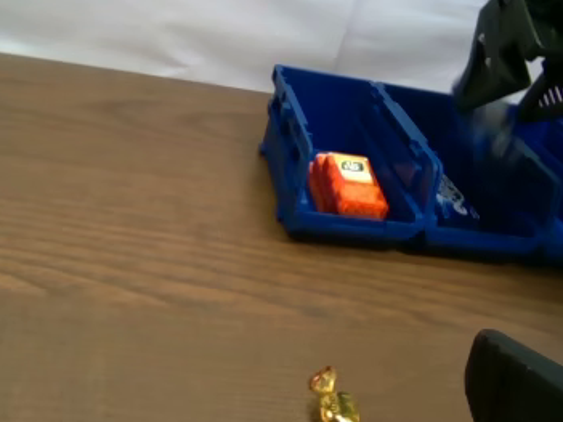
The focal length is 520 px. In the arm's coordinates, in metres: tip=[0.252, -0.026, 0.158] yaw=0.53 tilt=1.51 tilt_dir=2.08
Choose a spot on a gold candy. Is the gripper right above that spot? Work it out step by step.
Gold candy: pixel (336, 405)
Spot straight below the gripper: below the picture
Error right in the picture ≈ 0.094 m
Error up in the picture ≈ 0.111 m
Picture right, in the arm's axes = (cos(yaw), sin(yaw)) = (cos(0.53), sin(0.53)) = (0.863, 0.506)
Picture up, in the arm's axes = (-sin(yaw), cos(yaw)) = (-0.506, 0.863)
Move = error right * picture right + error up * picture up = 0.094 * (0.863, 0.506) + 0.111 * (-0.506, 0.863) = (0.025, 0.143) m
Target = tip + move = (0.252, -0.026) + (0.025, 0.143) = (0.277, 0.117) m
Length of the move = sqrt(0.025^2 + 0.143^2) = 0.145 m
Lined up (within 0.02 m)? 0.145 >= 0.02, so no
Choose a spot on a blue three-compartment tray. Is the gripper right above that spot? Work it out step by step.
Blue three-compartment tray: pixel (546, 206)
Spot straight below the gripper: below the picture
Error right in the picture ≈ 0.267 m
Error up in the picture ≈ 0.274 m
Picture right, in the arm's axes = (cos(yaw), sin(yaw)) = (cos(0.53), sin(0.53)) = (0.863, 0.506)
Picture up, in the arm's axes = (-sin(yaw), cos(yaw)) = (-0.506, 0.863)
Move = error right * picture right + error up * picture up = 0.267 * (0.863, 0.506) + 0.274 * (-0.506, 0.863) = (0.092, 0.372) m
Target = tip + move = (0.252, -0.026) + (0.092, 0.372) = (0.344, 0.346) m
Length of the move = sqrt(0.092^2 + 0.372^2) = 0.383 m
Lined up (within 0.02 m)? 0.383 >= 0.02, so no
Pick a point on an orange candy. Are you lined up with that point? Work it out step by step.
Orange candy: pixel (347, 191)
Spot straight below the gripper: below the picture
Error right in the picture ≈ 0.115 m
Error up in the picture ≈ 0.267 m
Picture right, in the arm's axes = (cos(yaw), sin(yaw)) = (cos(0.53), sin(0.53)) = (0.863, 0.506)
Picture up, in the arm's axes = (-sin(yaw), cos(yaw)) = (-0.506, 0.863)
Move = error right * picture right + error up * picture up = 0.115 * (0.863, 0.506) + 0.267 * (-0.506, 0.863) = (-0.036, 0.289) m
Target = tip + move = (0.252, -0.026) + (-0.036, 0.289) = (0.216, 0.263) m
Length of the move = sqrt((-0.036)^2 + 0.289^2) = 0.291 m
Lined up (within 0.02 m)? 0.291 >= 0.02, so no
